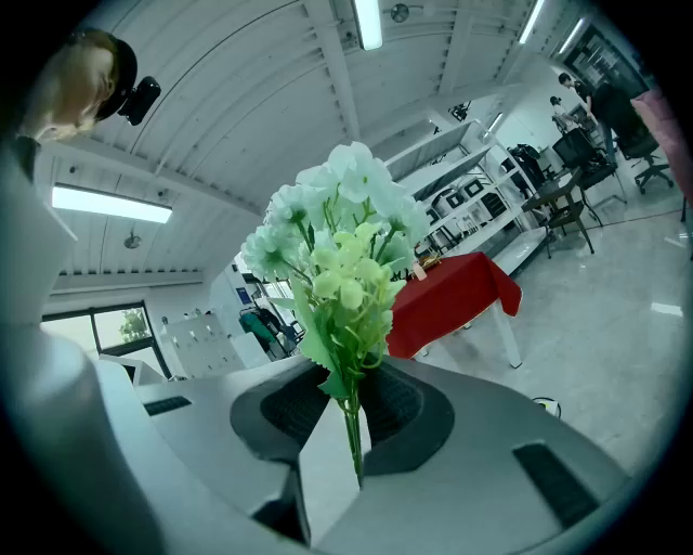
Give me the depth of the surface at 403,304. (in m) Roughly is fine.

around 0.8 meters

Give a pixel on any table, and its distance along the optical axis in m.

454,304, 0.7 meters

Compared with the surface at 444,210, is the surface at 219,331 farther from the camera? Reply YES or NO.

YES

